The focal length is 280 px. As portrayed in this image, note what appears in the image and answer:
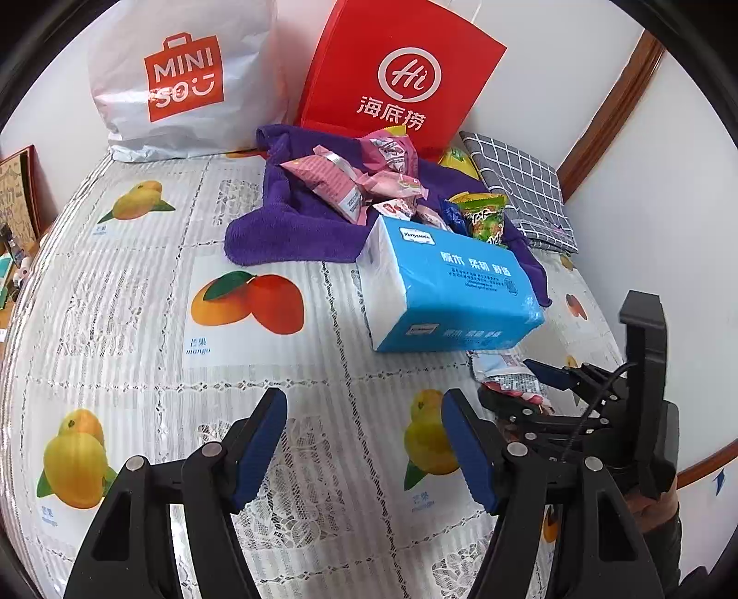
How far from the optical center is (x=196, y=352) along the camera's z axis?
156 mm

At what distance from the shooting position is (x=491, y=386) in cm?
20.4

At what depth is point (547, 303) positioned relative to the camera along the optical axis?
33.5cm

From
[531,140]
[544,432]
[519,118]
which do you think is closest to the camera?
[544,432]

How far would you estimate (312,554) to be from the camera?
4.53 inches

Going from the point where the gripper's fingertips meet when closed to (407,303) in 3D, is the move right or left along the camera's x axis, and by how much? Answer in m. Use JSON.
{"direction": "right", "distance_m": 0.026}

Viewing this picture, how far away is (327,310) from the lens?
21.0 cm

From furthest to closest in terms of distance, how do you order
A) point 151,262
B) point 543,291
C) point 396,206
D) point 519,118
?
point 519,118 → point 543,291 → point 396,206 → point 151,262

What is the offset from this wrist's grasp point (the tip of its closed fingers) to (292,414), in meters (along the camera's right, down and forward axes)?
(-0.043, 0.022, 0.029)

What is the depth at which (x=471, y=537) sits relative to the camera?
0.477ft

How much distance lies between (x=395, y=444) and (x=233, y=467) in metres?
0.125

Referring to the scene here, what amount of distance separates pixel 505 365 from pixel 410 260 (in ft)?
0.428

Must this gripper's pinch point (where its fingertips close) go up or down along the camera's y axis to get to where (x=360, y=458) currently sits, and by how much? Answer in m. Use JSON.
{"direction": "down", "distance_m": 0.049}

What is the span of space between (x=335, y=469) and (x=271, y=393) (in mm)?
74

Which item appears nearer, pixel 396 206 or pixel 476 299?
pixel 476 299

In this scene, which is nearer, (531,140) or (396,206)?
(396,206)

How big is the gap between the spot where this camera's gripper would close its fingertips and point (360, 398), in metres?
0.054

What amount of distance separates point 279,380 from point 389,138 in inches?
10.98

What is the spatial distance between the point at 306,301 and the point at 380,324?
0.058 meters

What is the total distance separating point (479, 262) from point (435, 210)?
0.173 m

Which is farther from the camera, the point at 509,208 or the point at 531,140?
the point at 531,140

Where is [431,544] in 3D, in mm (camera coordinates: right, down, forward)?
(43, 145, 137)

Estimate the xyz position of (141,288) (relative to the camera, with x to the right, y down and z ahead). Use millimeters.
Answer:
(-164, -24, 161)

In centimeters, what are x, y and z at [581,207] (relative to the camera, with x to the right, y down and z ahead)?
(60.1, -31.2, 56.4)

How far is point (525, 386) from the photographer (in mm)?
199

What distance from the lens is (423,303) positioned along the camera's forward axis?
0.559 feet

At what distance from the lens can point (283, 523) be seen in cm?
12.1
